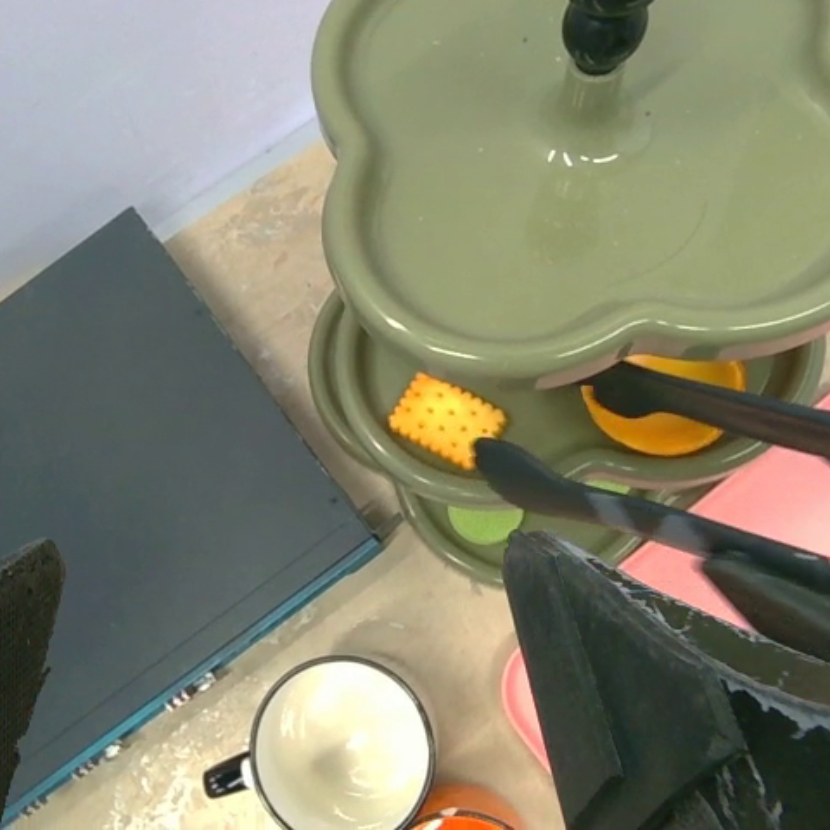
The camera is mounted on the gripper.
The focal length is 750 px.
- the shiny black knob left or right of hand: right
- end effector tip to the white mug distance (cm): 25.4
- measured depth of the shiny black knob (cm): 21.5
